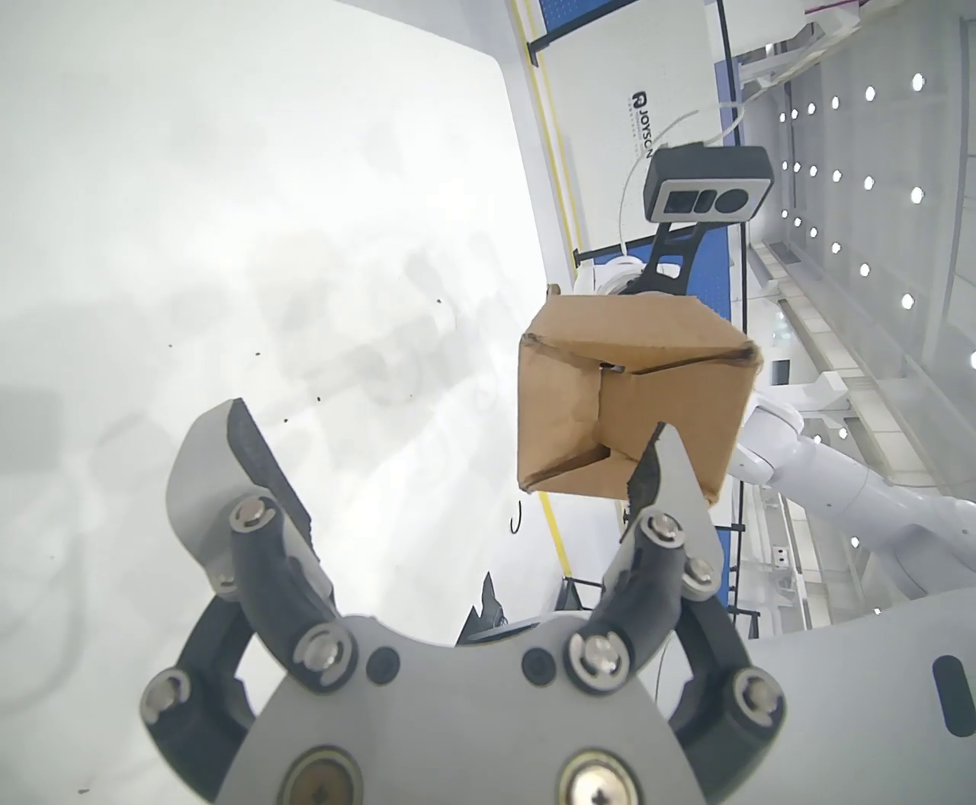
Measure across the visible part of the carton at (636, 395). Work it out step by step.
True span ≈ 8.7 cm
Endpoints: (518, 390), (748, 401)
Span in pixels = √((748 - 518)² + (401 - 390)²) = 230 px
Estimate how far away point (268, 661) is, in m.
0.22
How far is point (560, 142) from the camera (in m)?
2.50
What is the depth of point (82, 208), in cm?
15.1
